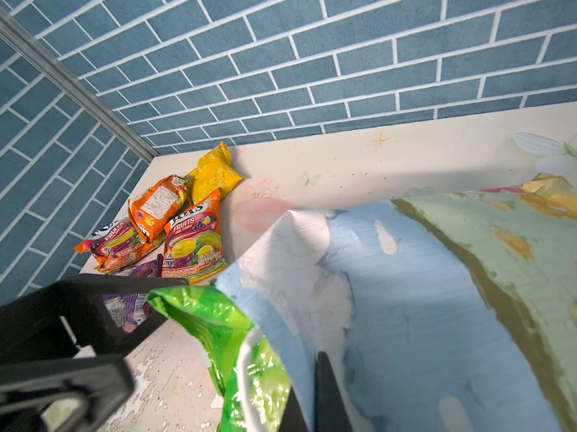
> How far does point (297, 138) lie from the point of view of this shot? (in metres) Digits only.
0.534
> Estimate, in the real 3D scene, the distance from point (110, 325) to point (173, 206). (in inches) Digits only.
15.2
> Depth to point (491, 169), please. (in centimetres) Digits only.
32.5
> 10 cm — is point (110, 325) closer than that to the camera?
Nope.
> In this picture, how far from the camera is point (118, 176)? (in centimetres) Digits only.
72.3
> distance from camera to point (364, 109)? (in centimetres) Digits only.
45.8
